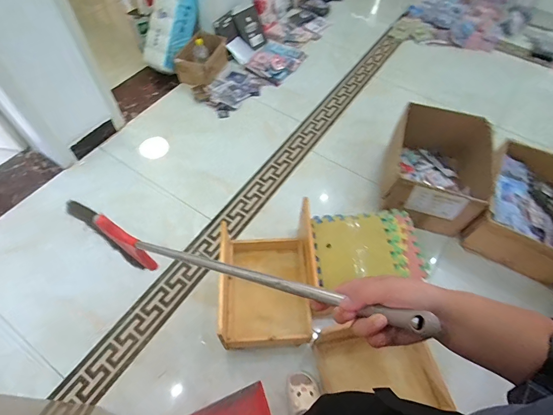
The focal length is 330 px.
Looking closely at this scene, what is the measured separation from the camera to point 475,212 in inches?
51.76

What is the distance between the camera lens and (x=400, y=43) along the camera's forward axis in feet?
7.598

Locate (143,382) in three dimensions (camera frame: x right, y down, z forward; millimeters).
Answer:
(-453, 598, 1130)

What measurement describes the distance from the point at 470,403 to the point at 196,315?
3.019ft

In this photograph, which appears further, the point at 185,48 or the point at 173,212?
the point at 185,48

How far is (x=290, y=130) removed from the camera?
1.990 meters

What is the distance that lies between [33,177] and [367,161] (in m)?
1.655

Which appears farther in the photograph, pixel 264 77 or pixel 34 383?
pixel 264 77

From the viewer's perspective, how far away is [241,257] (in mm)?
1371

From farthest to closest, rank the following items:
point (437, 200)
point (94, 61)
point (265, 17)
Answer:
1. point (265, 17)
2. point (94, 61)
3. point (437, 200)

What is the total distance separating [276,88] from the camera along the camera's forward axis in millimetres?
2005

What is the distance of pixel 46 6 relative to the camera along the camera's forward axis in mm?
1229

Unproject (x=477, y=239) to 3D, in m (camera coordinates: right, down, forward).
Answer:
(0.861, 0.135, 1.419)

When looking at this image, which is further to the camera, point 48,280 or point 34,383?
point 48,280

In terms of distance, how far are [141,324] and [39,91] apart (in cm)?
102.2

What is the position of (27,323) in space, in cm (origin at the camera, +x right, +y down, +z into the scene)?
(-94.6, 43.9, 125.5)

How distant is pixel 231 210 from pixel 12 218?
38.66 inches

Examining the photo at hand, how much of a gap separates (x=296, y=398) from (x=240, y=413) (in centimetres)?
21.5

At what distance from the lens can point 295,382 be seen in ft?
3.751

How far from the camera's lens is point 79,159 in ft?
5.358

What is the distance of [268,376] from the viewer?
3.971 ft

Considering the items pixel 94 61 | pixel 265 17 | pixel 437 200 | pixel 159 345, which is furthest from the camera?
pixel 265 17

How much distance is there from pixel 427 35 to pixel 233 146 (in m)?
1.569
